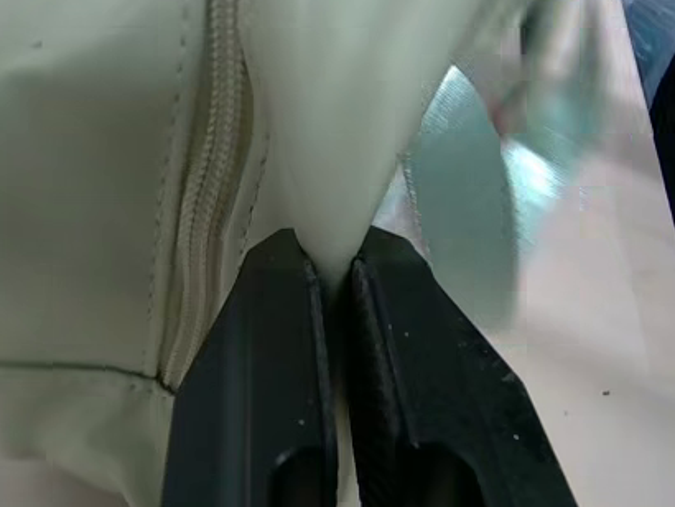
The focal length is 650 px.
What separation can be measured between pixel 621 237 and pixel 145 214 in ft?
0.99

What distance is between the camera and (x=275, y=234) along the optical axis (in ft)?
0.28

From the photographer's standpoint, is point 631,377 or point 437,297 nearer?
point 437,297

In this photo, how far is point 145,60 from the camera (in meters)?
0.09

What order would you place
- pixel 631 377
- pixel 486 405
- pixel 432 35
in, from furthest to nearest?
pixel 631 377, pixel 432 35, pixel 486 405

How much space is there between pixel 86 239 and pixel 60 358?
28 millimetres

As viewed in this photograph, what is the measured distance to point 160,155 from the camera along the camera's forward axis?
0.10 meters

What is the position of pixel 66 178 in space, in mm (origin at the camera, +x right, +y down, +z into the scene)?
(-43, -12, 99)

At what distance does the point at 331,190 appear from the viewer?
8.0 centimetres

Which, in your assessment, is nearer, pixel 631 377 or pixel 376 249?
pixel 376 249

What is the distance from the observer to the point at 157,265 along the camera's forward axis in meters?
0.11

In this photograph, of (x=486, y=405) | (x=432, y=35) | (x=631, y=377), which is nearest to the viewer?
(x=486, y=405)

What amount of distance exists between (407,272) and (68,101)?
0.181 feet

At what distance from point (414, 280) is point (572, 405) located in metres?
0.21

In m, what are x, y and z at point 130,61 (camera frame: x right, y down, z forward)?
(-0.029, -0.027, 0.088)

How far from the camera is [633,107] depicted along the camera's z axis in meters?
0.45

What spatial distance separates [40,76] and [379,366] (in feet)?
0.21

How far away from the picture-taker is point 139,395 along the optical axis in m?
0.12

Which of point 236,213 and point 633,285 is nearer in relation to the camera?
point 236,213

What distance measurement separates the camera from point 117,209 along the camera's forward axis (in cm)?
10.4

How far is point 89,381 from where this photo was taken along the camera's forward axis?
12.2cm

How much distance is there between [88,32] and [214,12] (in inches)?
0.74

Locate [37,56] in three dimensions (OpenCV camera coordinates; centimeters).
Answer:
(-4.3, -2.8, 8.8)
